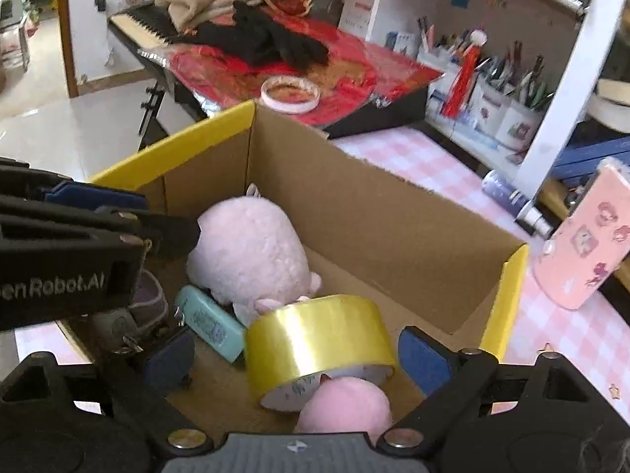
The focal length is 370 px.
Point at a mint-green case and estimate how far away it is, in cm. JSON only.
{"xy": [209, 323], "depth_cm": 25.0}
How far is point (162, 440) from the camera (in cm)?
5.4
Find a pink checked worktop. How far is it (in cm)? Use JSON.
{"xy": [580, 351], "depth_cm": 29.8}
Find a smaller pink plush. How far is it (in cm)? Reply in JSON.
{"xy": [343, 409], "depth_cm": 15.7}
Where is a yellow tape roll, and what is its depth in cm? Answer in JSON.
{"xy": [318, 343], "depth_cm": 18.6}
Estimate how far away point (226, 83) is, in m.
0.474
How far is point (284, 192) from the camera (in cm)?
31.1
